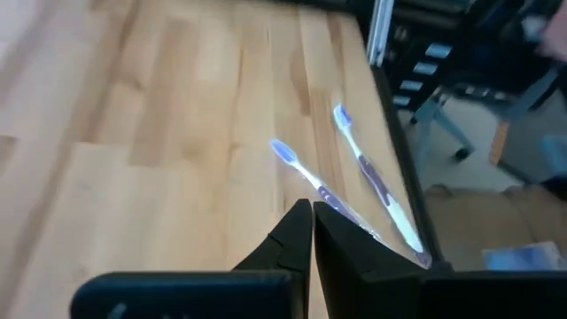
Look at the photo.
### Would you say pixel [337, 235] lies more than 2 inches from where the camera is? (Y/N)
Y

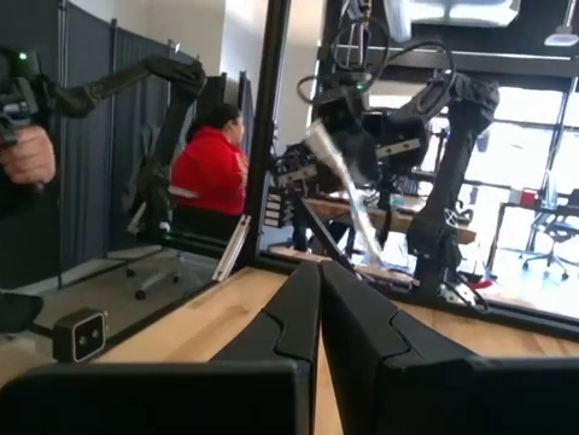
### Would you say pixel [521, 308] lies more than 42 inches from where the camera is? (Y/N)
N

